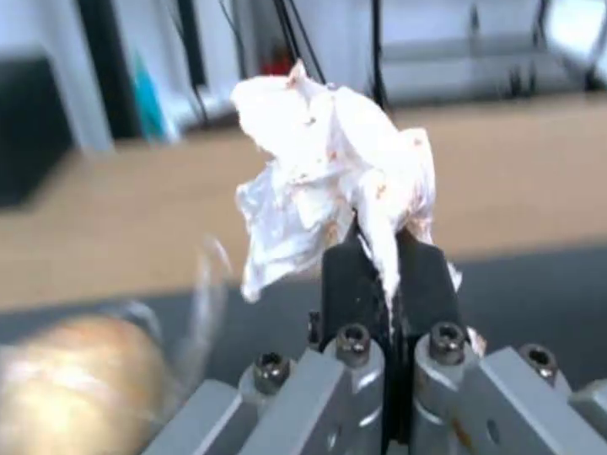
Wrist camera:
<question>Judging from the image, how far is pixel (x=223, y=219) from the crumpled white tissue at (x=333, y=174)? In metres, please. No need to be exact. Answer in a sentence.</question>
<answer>The Euclidean distance from pixel (x=223, y=219) to the crumpled white tissue at (x=333, y=174) measures 0.29 metres.</answer>
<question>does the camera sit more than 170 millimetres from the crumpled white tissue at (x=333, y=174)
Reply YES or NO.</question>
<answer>NO</answer>
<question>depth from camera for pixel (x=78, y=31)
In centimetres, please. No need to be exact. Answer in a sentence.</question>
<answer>From the lens, pixel (x=78, y=31) is about 72 centimetres away.</answer>
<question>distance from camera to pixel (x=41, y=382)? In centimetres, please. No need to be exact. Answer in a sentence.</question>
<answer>Pixel (x=41, y=382) lies at roughly 20 centimetres from the camera.</answer>
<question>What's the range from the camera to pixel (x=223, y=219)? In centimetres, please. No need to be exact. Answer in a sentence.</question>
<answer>Pixel (x=223, y=219) lies at roughly 41 centimetres from the camera.</answer>
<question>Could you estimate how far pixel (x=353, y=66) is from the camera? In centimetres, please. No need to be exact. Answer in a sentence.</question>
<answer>Relative to the camera, pixel (x=353, y=66) sits at a depth of 274 centimetres.</answer>
